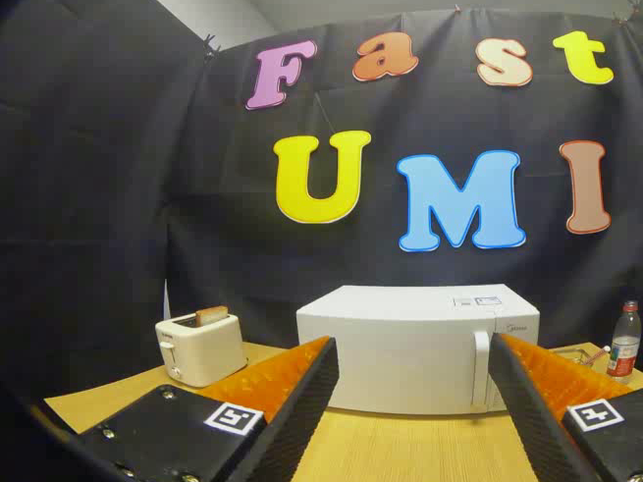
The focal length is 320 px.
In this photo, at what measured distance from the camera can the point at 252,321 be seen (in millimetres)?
966

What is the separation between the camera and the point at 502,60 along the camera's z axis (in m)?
0.72

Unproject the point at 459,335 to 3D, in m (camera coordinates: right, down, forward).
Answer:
(0.193, 0.164, 0.423)

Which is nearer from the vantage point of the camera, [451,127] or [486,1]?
[451,127]

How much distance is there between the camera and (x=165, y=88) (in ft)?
3.17

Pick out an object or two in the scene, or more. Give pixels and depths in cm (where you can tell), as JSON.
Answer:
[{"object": "white toaster", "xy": [199, 346], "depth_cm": 61.0}, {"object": "white microwave", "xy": [407, 348], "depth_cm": 45.0}, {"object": "wooden tabletop", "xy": [388, 451], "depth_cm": 38.2}, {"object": "clear bottle", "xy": [624, 340]}]

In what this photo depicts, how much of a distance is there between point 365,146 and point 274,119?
355mm

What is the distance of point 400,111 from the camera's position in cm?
85.3

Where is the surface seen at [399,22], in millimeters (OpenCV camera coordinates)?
(212, -896, 875)

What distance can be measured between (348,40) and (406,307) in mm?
1041

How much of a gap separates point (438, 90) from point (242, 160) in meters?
0.67

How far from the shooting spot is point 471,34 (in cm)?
75.9

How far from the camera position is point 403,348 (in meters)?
0.45

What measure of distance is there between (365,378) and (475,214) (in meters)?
0.56

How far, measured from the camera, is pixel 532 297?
690 millimetres

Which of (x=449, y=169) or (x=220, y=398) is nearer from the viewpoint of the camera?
(x=220, y=398)

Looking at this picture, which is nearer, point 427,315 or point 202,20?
point 427,315

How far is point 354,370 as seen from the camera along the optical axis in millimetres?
485
